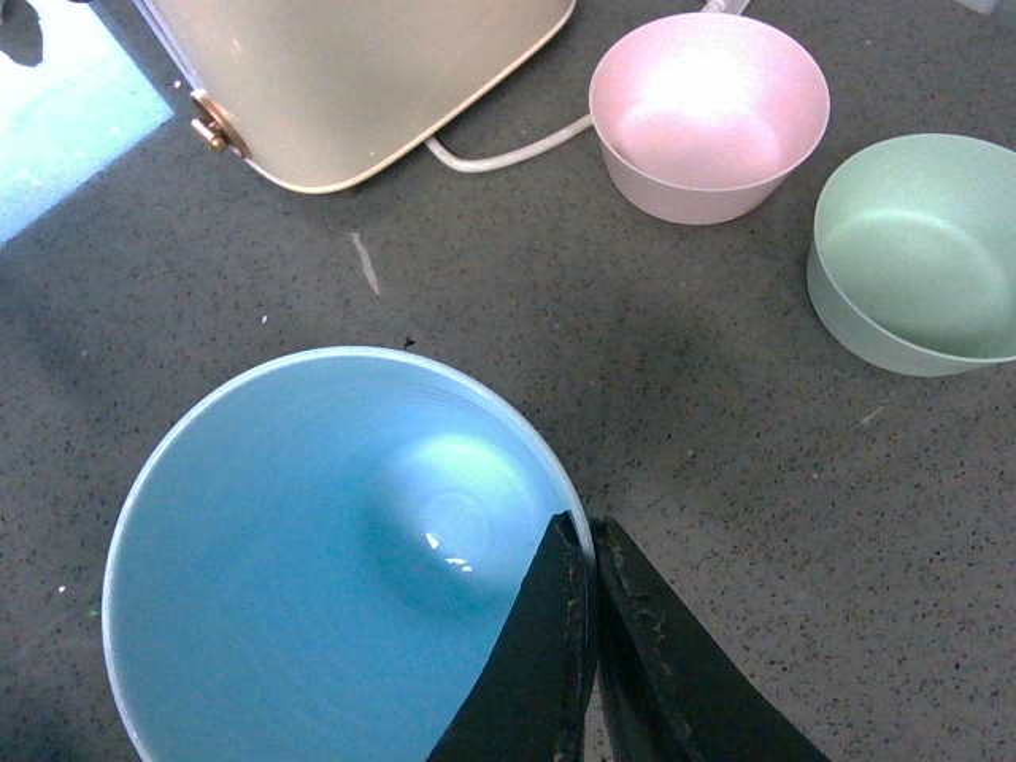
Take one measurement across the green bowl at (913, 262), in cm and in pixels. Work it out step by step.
True size ≈ 11.2 cm
Edges: (911, 135), (911, 375)
Apparent size = 375 - 135 = 240 px
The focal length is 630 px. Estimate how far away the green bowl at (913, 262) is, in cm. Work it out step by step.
Distance = focal length · true size / apparent size = 630 · 11.2 / 240 = 29.4 cm
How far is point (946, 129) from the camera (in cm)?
34.1
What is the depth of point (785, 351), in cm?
30.7
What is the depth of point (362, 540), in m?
0.164
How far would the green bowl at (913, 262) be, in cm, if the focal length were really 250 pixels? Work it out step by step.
Distance = focal length · true size / apparent size = 250 · 11.2 / 240 = 11.7 cm
